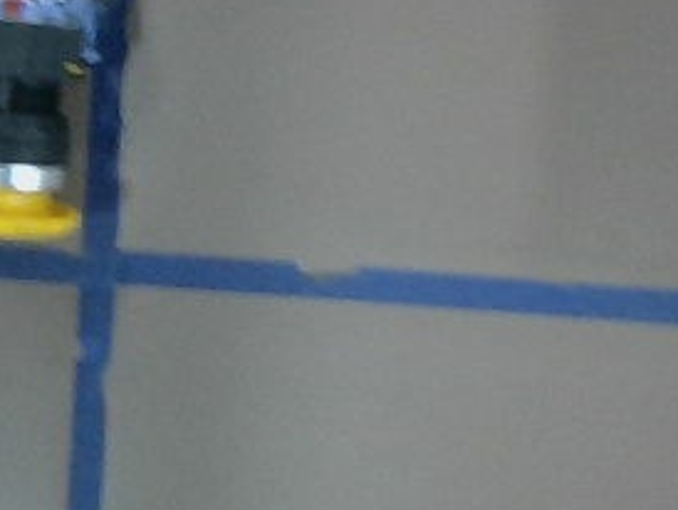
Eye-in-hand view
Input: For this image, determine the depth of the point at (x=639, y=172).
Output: Around 303mm
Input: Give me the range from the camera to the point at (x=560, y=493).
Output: Around 325mm
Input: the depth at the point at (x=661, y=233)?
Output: Around 307mm
